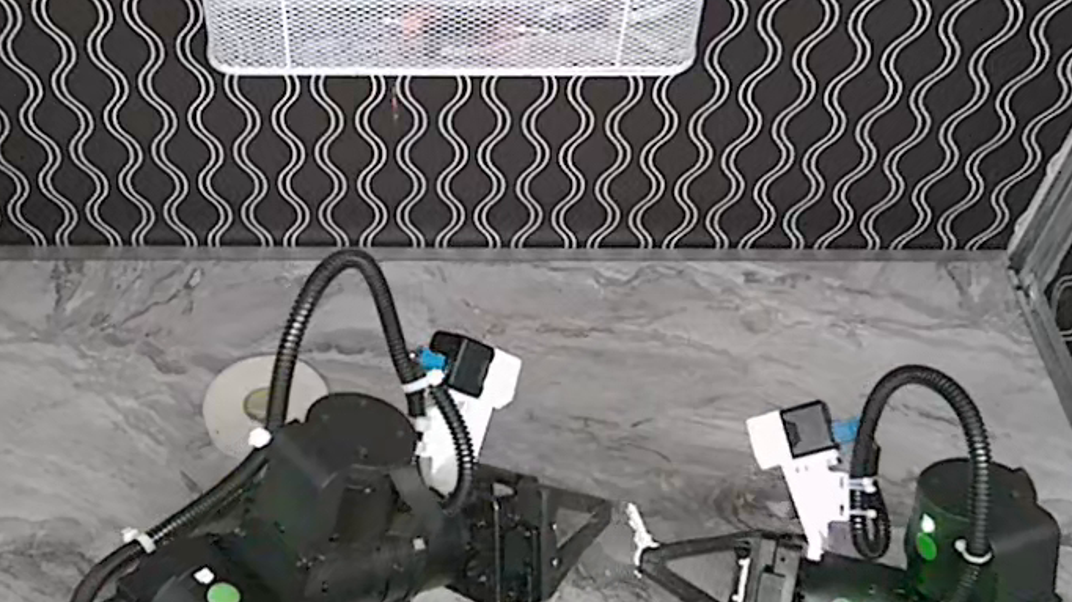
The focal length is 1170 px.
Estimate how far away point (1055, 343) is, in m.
1.216
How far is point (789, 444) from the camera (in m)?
0.690
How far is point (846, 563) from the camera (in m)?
0.669
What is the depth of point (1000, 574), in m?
0.575
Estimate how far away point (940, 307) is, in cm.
118.5
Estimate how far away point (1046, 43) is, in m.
1.070
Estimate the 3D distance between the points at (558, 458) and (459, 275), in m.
0.246
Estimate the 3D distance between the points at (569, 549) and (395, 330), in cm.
17.1
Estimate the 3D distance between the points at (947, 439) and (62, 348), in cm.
84.5
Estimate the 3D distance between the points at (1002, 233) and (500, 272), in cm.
53.8
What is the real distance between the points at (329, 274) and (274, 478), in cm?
10.1
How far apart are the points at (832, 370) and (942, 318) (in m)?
0.138
